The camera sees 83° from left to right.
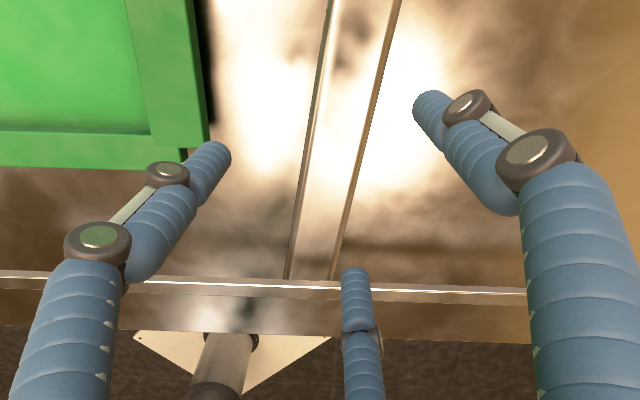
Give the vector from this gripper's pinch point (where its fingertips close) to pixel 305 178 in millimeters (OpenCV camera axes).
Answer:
(-18, -16, 135)

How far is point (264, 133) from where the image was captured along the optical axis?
11.97 inches

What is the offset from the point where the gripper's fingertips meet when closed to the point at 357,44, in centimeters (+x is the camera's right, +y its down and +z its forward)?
(2.0, -10.6, 8.4)

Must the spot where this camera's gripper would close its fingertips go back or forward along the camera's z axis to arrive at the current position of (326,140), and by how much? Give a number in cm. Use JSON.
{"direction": "forward", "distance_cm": 11.8}

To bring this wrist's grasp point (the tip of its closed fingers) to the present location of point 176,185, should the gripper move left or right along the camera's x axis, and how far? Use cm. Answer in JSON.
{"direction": "left", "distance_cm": 5.5}

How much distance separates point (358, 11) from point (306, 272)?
0.744ft

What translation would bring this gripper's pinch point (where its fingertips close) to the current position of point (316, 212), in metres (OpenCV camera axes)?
(-0.009, 0.013, 0.149)

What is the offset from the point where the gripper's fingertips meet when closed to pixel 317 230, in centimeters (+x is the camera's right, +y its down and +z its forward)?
(-0.8, 2.9, 15.8)

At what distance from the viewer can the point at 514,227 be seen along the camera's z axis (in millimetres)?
342

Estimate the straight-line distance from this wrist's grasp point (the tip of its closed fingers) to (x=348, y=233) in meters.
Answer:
0.187

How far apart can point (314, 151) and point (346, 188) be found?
0.042 m

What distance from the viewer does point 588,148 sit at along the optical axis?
304 millimetres

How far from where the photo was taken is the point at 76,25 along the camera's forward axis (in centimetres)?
25.1

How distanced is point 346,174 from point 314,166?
1.08 inches

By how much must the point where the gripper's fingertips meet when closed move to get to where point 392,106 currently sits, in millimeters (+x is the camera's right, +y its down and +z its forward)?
(53, -74, 124)

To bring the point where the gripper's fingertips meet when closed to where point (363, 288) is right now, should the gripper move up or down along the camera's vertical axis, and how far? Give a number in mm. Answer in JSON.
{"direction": "down", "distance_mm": 47}

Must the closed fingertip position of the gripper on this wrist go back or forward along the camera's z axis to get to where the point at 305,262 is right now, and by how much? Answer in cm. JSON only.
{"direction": "forward", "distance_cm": 17.6}

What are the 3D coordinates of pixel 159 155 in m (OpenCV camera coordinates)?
(-0.124, -0.034, 0.278)

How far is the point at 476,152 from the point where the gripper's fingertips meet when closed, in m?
0.083

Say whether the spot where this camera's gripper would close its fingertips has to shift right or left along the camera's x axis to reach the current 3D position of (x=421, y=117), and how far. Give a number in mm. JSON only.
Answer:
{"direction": "right", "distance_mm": 33}
